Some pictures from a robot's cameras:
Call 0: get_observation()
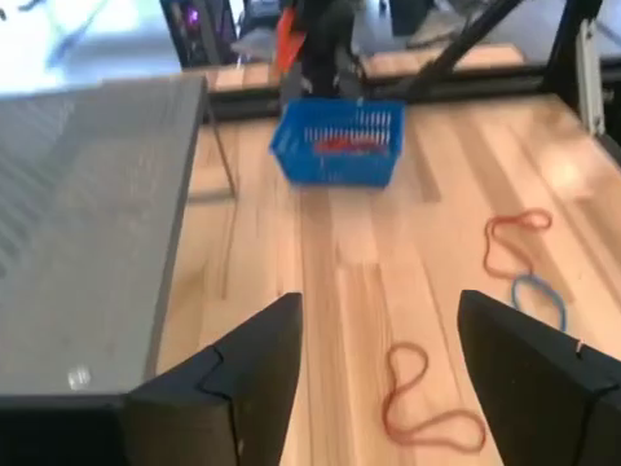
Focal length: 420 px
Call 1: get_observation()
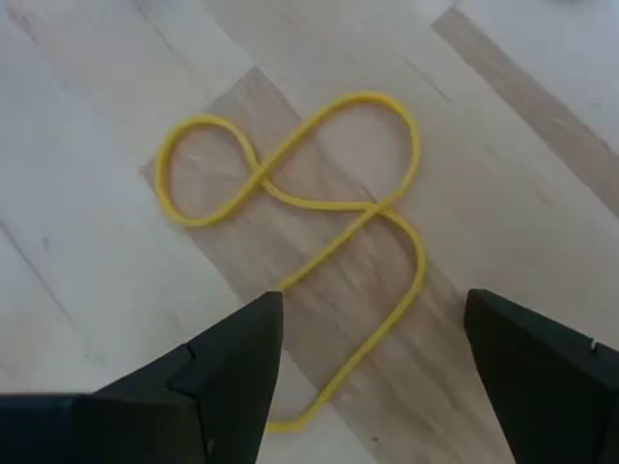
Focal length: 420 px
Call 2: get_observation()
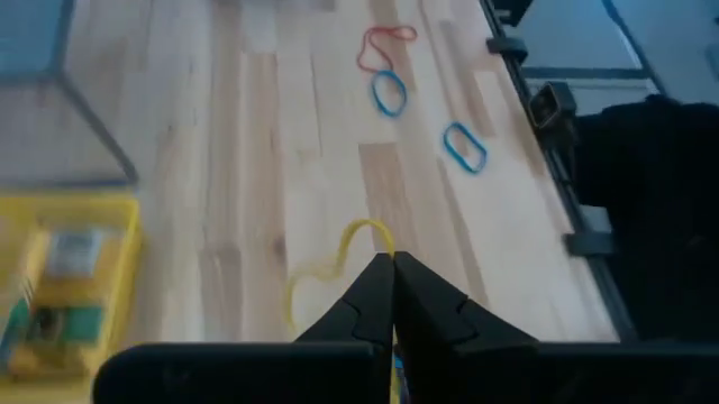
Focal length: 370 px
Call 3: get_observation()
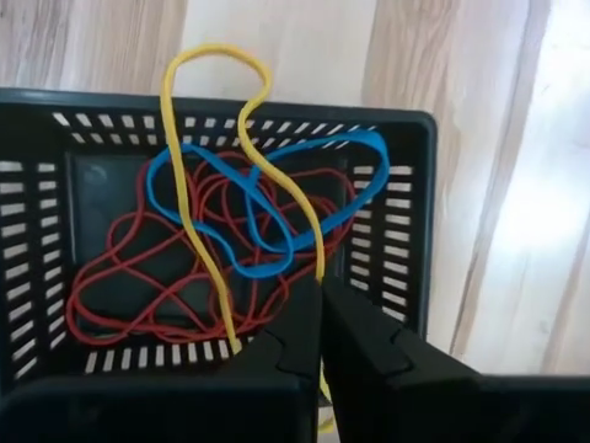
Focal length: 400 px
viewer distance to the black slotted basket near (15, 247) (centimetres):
13
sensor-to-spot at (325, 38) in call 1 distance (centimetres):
12
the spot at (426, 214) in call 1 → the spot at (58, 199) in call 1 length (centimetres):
11
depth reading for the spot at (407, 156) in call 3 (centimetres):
16
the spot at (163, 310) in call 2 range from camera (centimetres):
32
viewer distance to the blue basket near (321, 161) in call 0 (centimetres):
49
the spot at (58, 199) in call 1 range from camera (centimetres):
13
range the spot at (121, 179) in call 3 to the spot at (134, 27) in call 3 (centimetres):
6
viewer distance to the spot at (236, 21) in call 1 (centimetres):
12
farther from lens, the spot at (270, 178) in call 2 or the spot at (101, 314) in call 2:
spot at (270, 178) in call 2
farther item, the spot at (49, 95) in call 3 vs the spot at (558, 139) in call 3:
spot at (558, 139) in call 3
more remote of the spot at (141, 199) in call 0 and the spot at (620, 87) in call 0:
spot at (620, 87) in call 0
